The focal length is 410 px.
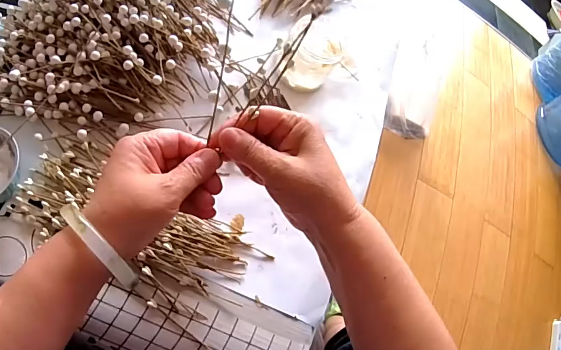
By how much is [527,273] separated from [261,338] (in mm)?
1051

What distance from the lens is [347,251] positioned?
0.976 ft

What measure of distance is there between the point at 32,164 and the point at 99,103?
9.5 cm

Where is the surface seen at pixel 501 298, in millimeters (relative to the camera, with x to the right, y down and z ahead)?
(635, 317, 985)

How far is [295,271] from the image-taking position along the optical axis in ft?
1.354

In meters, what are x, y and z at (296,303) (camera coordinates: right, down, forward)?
(0.018, 0.131, 0.401)

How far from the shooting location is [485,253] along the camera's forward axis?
1.019 m

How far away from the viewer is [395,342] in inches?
11.31

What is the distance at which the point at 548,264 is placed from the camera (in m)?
1.113

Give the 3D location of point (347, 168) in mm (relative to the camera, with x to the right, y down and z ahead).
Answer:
(81, -9, 487)

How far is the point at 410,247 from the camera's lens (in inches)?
37.23

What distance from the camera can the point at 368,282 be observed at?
295 millimetres

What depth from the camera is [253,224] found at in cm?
41.3

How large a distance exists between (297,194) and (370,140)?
0.818 feet

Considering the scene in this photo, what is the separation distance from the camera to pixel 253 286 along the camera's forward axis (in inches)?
15.38
